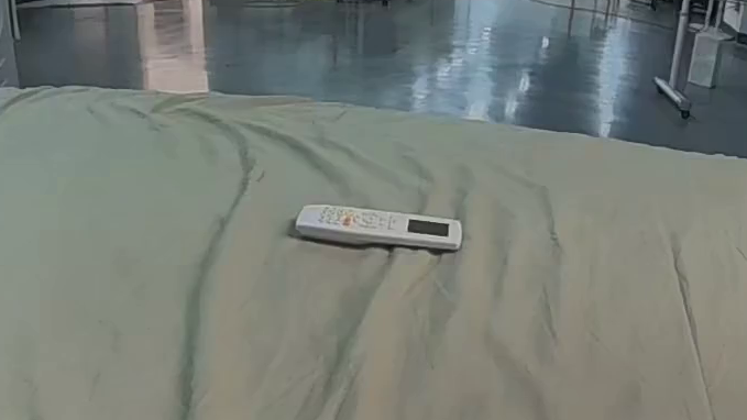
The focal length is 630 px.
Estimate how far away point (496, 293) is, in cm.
52.1
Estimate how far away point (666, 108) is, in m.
2.98
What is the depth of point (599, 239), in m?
0.62
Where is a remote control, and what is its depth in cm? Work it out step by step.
Pixel: (355, 227)
Edges: (296, 220), (460, 237)
Size in the image = sqrt((460 - 296)^2 + (237 - 220)^2) = 165 px
True size ≈ 15.7 cm
Depth = focal length * true size / size in the image = 630 * 15.7 / 165 = 59.9 cm
